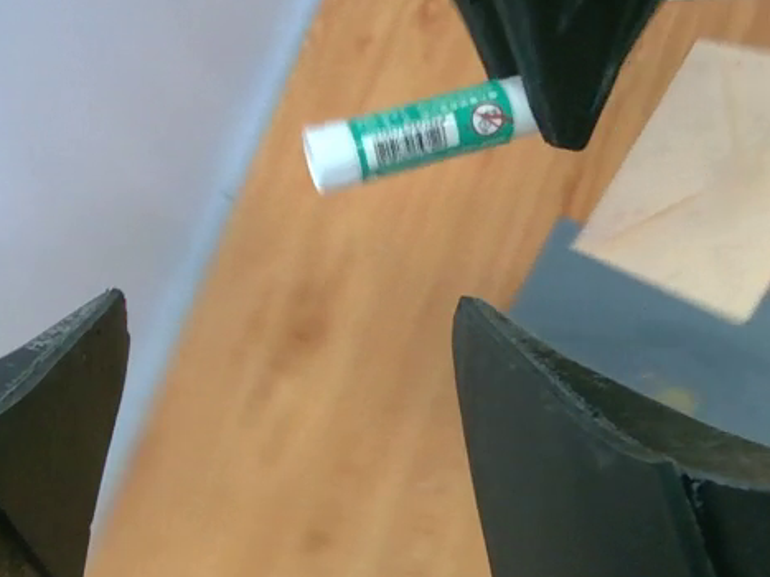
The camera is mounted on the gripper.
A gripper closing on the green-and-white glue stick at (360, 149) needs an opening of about 18 mm.
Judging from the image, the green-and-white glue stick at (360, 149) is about 67 mm long.
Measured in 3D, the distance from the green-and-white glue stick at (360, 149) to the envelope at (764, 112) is 341 mm.
